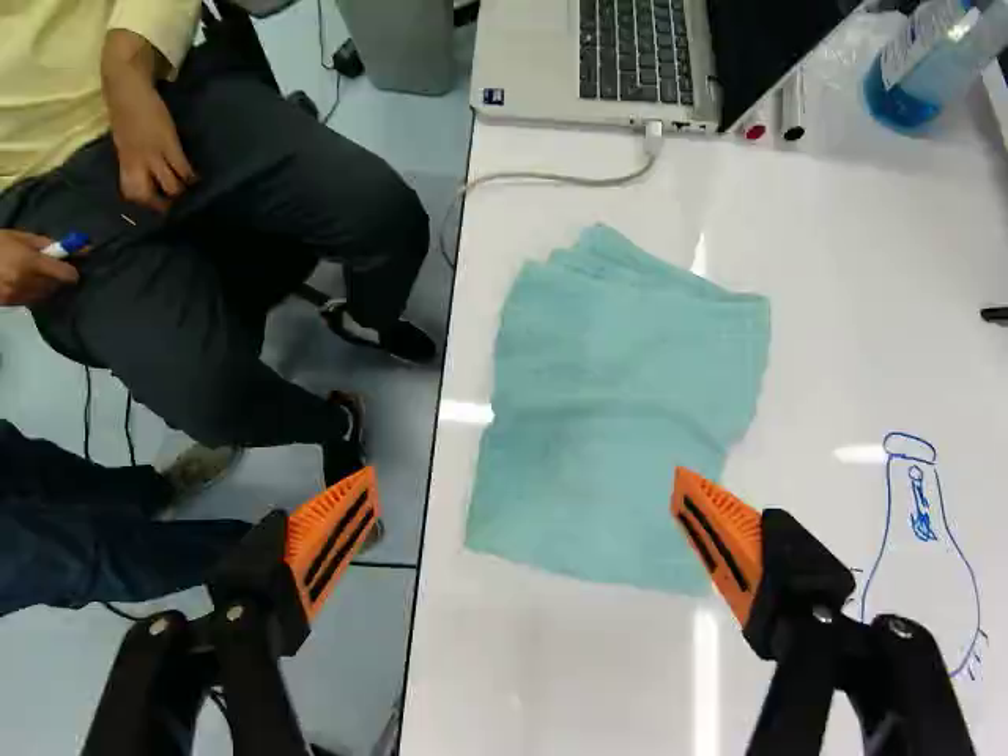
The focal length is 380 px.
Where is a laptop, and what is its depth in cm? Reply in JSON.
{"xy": [630, 55], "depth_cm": 34.6}
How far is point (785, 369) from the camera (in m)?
0.289
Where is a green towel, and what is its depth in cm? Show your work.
Location: (622, 394)
Edge pixels: (574, 576), (654, 256)
Apparent size = √((654 − 574)² + (576 − 256)²) = 330 px
Actual size ≈ 24.0 cm
Distance = focal length × actual size / apparent size = 380 × 24.0 / 330 = 27.6 cm
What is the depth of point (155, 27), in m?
0.408
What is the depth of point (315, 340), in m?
1.085
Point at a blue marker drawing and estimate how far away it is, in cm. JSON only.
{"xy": [920, 485], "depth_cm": 27.0}
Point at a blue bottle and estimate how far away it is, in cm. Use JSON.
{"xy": [911, 79], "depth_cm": 31.4}
